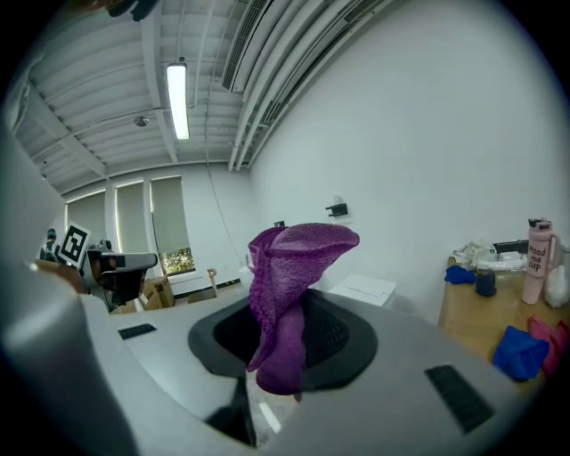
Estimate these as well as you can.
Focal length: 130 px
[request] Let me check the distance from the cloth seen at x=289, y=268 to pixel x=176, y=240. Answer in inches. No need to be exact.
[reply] About 121 inches.
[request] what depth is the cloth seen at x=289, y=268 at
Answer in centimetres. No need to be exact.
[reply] About 9 centimetres.
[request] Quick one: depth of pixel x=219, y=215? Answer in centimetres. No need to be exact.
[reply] About 265 centimetres.
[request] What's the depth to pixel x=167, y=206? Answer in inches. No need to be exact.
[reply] About 87 inches.
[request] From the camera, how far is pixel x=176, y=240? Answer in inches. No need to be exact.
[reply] About 89 inches.
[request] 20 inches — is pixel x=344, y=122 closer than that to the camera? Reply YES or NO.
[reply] NO.
